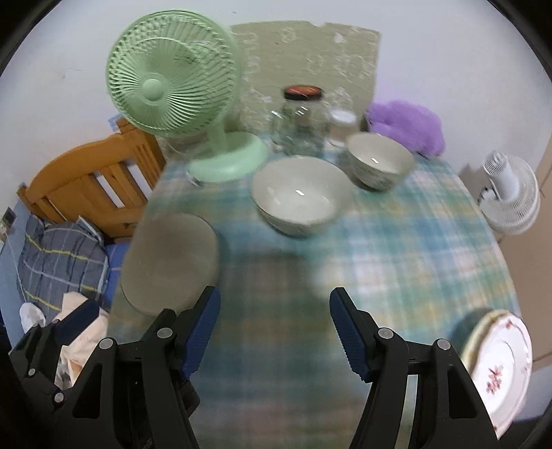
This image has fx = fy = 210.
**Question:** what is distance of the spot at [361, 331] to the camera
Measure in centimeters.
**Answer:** 7.7 cm

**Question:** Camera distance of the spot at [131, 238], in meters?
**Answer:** 0.747 m

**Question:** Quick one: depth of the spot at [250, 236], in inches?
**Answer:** 11.8 in

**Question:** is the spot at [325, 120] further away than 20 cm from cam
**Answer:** yes

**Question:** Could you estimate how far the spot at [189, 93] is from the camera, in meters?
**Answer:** 0.205 m

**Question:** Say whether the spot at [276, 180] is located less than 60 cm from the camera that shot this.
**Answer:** yes

